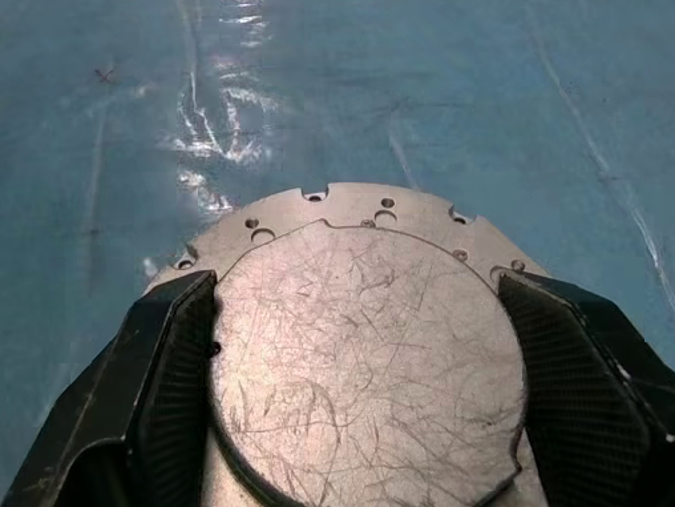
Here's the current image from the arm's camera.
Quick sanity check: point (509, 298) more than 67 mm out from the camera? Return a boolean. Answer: True
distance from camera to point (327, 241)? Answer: 10.2 cm.
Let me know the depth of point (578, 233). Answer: 16.5 cm.
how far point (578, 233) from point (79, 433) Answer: 15.0 cm.
